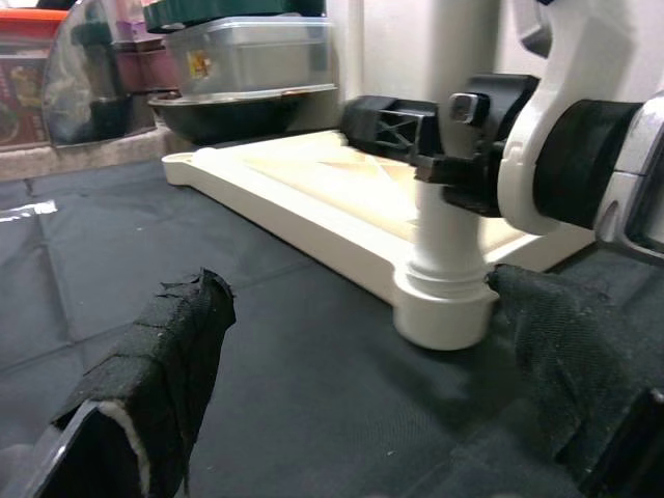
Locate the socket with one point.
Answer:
[446, 305]

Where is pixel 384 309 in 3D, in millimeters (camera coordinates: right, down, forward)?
(34, 43, 290)

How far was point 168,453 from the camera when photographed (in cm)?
7.0

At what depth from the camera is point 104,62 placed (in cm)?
99.6

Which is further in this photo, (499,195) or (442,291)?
(442,291)

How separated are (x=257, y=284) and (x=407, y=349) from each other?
0.433 ft

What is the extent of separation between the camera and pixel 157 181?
2.020 ft

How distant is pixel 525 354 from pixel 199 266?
315mm

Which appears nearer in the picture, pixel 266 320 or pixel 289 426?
pixel 289 426

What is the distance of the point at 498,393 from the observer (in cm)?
21.6

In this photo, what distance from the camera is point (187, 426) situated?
75 mm

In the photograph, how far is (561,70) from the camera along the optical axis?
0.491ft

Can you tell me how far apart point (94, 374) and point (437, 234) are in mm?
184

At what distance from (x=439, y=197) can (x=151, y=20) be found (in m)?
0.90

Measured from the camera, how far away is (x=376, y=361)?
243mm

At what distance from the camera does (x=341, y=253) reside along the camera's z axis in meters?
0.32

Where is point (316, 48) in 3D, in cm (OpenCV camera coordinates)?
(-3.8, -43.0, 90.6)

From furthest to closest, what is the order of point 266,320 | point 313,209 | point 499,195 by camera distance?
point 313,209, point 266,320, point 499,195
